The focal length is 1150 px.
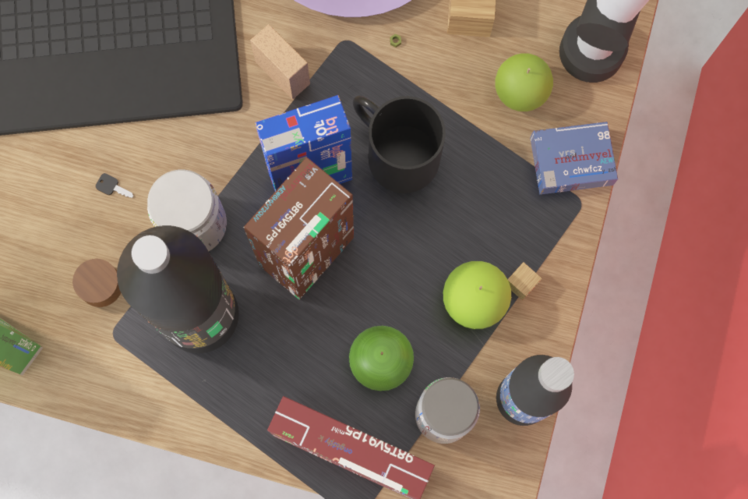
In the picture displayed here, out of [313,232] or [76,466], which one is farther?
[76,466]

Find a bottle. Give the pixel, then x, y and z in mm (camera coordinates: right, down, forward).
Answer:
(535,389), at (153, 133, 1093)

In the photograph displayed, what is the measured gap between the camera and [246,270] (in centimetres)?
130.0

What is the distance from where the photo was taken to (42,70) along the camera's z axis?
1340mm

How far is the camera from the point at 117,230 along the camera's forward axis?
1310 millimetres

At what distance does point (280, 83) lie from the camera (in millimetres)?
1333

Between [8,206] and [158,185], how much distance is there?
0.702 ft

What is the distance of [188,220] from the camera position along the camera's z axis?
3.966ft

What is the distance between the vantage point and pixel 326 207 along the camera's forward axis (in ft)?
3.704

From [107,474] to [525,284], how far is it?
3.266 ft

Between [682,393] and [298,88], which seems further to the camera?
[682,393]

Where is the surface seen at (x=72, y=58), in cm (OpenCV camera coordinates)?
(-35.1, -22.3, 134.4)

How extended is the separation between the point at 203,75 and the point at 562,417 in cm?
97.4

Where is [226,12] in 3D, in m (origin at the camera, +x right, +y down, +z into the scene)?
(-0.174, -0.279, 1.358)

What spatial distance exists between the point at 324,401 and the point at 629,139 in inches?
41.66

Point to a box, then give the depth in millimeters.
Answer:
[301,228], 1124 millimeters

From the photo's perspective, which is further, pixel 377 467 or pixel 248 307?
pixel 248 307

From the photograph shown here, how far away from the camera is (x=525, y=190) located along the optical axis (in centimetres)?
132.4

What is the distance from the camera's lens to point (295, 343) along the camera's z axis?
128.2 cm
